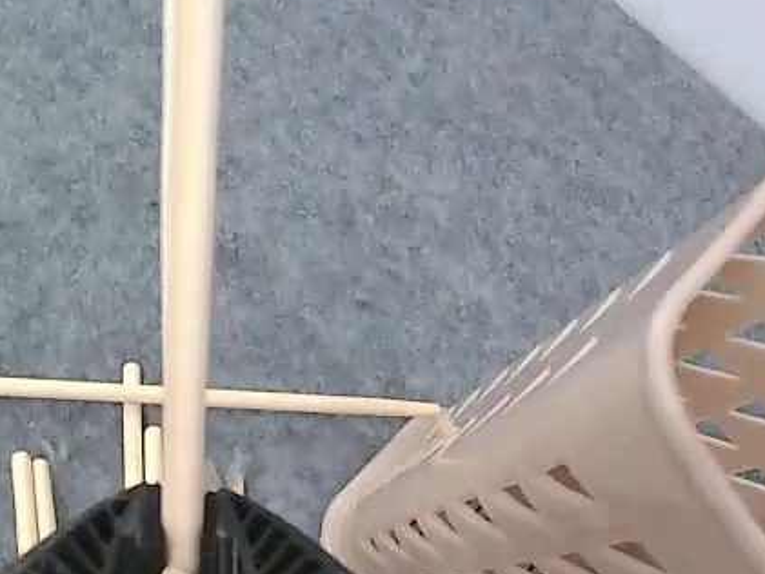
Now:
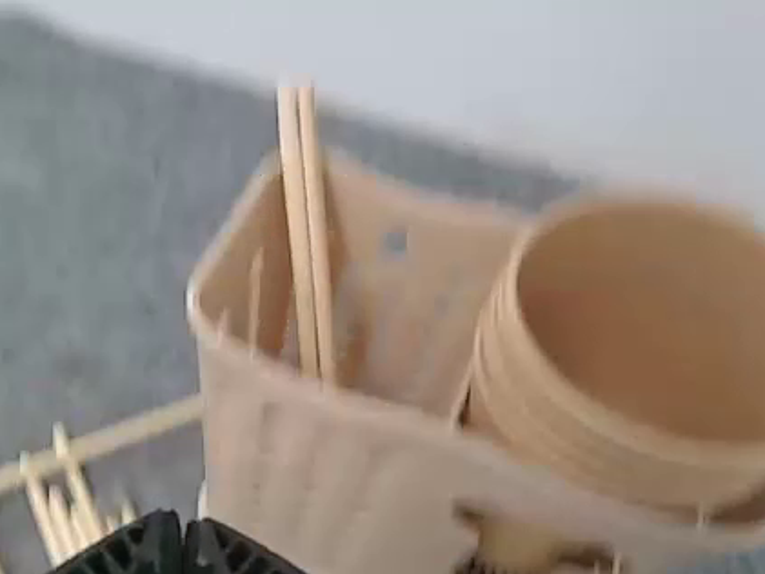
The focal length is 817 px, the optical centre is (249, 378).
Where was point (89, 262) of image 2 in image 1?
[296, 126]
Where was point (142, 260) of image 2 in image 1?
[362, 151]
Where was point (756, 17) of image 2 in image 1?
out of view
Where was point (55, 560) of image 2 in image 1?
hidden
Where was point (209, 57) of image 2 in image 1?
out of view
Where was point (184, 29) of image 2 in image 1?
out of view
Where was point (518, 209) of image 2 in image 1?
out of view
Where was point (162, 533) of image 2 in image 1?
on the gripper
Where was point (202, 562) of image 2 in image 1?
on the gripper
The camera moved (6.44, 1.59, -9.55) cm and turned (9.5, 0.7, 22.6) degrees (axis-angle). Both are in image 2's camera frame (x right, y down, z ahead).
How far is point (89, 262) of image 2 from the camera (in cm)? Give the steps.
In image 1: (296, 126)
Lens distortion: small
With the camera's turn undone = (296, 126) rotated by (-9.5, -0.7, -22.6) degrees = (214, 268)
Shift in x = 214 - 89 = 125 px
Pixels from centre = 214 - 249 = -35 px
Depth = (focal length × move right - pixels from centre × move ahead) / shift = (817 × 6.44 - (-35) × (-9.55)) / 125 = (5261.48 - 334.25) / 125 = 4927.23 / 125 = 39.4 cm
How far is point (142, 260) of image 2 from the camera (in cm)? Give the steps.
In image 1: (362, 151)
Lens distortion: small
With the camera's turn undone = (362, 151) rotated by (-9.5, -0.7, -22.6) degrees = (282, 266)
Shift in x = 282 - 142 = 140 px
Pixels from centre = 282 - 249 = 33 px
Depth = (focal length × move right - pixels from centre × move ahead) / shift = (817 × 6.44 - 33 × (-9.55)) / 140 = (5261.48 - (-315.15)) / 140 = 5576.63 / 140 = 39.8 cm
